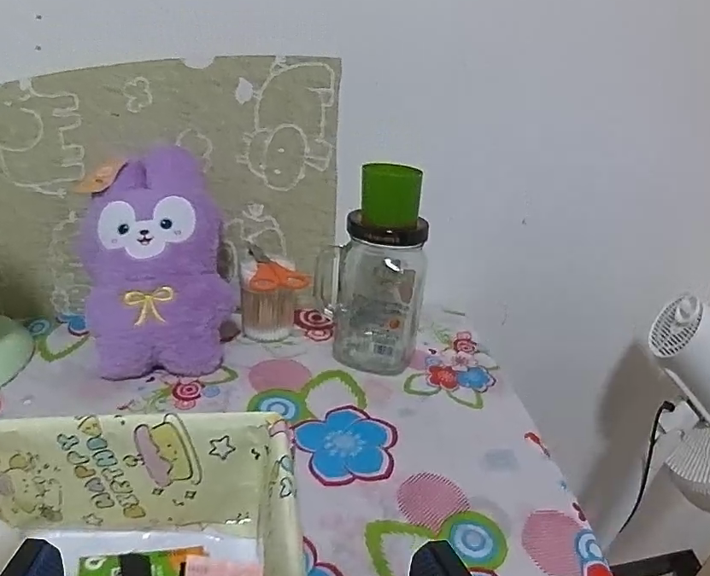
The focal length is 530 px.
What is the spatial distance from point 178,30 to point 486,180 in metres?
0.36

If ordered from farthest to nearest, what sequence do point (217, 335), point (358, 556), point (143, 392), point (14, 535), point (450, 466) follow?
point (217, 335)
point (143, 392)
point (450, 466)
point (358, 556)
point (14, 535)

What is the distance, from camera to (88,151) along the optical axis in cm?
48.8

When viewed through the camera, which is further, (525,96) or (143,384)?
(525,96)

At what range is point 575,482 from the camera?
2.710 feet

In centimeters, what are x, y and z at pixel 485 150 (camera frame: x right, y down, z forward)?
(15.0, -15.8, 57.0)

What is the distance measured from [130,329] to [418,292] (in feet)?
0.84

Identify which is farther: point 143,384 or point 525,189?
point 525,189

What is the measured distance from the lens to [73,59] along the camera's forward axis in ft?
1.47

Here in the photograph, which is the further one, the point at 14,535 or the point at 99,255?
the point at 99,255

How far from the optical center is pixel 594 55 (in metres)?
0.54

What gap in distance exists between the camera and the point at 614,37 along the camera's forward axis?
1.756 feet

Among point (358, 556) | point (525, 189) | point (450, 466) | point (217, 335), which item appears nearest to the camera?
point (358, 556)

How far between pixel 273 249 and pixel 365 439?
0.25 metres

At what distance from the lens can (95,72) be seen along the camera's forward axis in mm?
458

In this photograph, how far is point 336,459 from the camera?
0.38 meters

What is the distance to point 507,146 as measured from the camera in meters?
0.57

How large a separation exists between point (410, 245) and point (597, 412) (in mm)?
517

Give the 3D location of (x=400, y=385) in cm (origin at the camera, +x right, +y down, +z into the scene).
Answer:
(4.2, 8.8, 47.8)

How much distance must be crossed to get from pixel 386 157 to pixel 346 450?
1.036 ft

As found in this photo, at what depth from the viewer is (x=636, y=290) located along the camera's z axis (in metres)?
0.68

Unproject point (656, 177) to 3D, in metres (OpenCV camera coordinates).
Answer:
(0.409, -0.169, 0.616)

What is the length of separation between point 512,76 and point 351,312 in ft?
1.08
